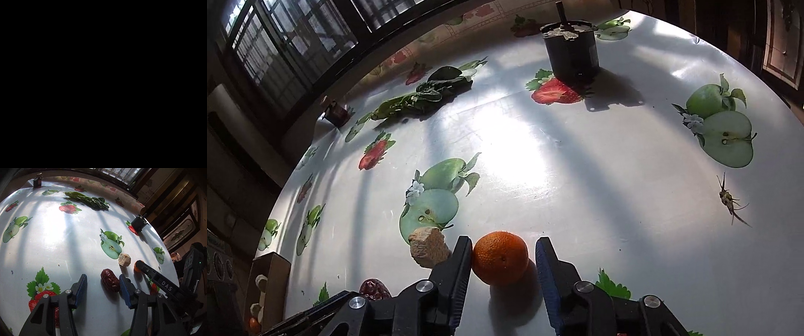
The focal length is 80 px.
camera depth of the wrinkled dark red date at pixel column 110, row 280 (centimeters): 11.7
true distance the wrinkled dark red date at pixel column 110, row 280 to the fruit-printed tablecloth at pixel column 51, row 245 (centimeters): 11.8
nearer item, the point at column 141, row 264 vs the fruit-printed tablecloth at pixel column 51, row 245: fruit-printed tablecloth at pixel column 51, row 245
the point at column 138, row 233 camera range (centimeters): 31.8
